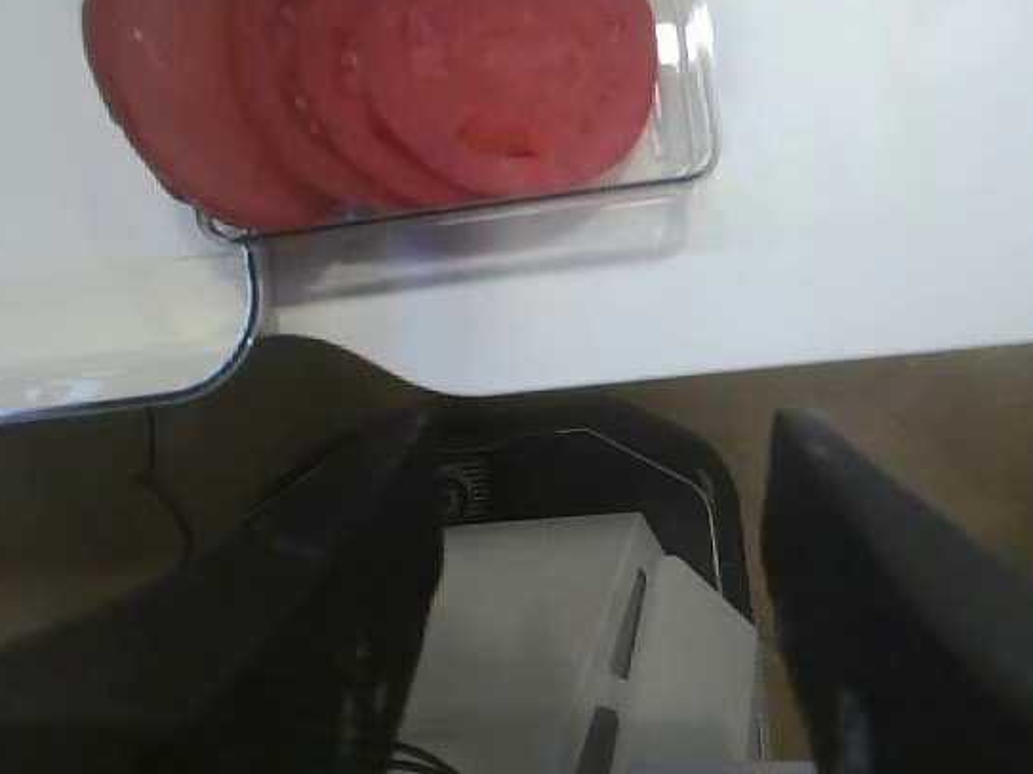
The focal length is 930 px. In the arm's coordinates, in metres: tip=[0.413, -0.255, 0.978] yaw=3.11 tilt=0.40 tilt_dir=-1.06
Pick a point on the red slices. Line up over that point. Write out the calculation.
Red slices: at (372, 48)
Going straight down, the gripper lands at: (714, 382)
Error right in the picture ≈ -0.082 m
Error up in the picture ≈ 0.088 m
Picture right, in the arm's axes = (cos(yaw), sin(yaw)) = (cos(3.11), sin(3.11)) = (-1.000, 0.032)
Picture up, in the arm's axes = (-sin(yaw), cos(yaw)) = (-0.032, -1.000)
Move = error right · picture right + error up · picture up = -0.082 · (-1.000, 0.032) + 0.088 · (-0.032, -1.000) = (0.079, -0.091) m
Goal = tip + move = (0.413, -0.255) + (0.079, -0.091) = (0.492, -0.346) m
Distance to move = √(0.079² + (-0.091)²) = 0.121 m
Lined up already (within 0.02 m)? 0.121 ≥ 0.02, so no
